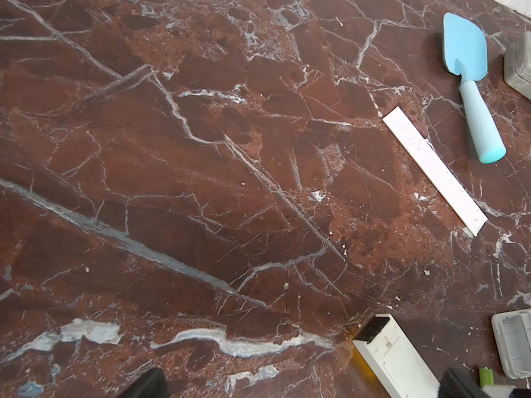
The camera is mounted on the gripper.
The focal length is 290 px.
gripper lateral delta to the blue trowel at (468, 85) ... right by 8.0 in
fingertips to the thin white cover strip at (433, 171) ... 10.7 in
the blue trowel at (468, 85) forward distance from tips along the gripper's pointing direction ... 12.3 in
